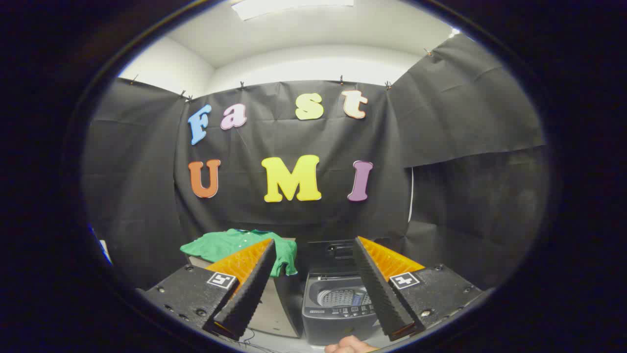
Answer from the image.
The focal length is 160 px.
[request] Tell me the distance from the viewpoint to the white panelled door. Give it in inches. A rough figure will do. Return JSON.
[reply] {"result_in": null}
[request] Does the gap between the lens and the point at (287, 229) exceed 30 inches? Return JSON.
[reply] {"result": true}
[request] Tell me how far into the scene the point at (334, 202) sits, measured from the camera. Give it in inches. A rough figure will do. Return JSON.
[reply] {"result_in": 40}
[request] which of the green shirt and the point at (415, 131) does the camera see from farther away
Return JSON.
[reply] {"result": "point at (415, 131)"}
